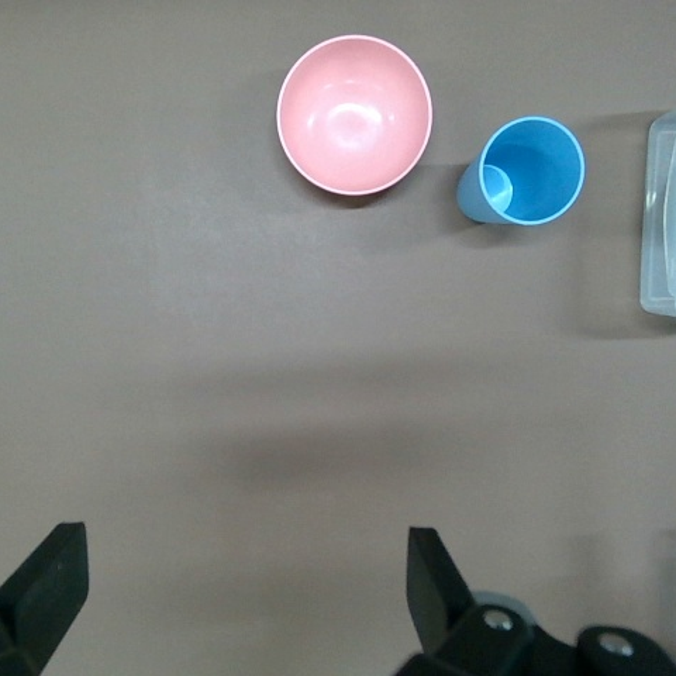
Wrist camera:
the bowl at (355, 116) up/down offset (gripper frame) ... 227 millimetres up
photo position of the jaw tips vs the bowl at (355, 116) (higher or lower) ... lower
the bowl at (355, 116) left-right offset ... 77 millimetres right
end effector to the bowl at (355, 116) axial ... 369 millimetres
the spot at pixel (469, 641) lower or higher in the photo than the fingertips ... lower
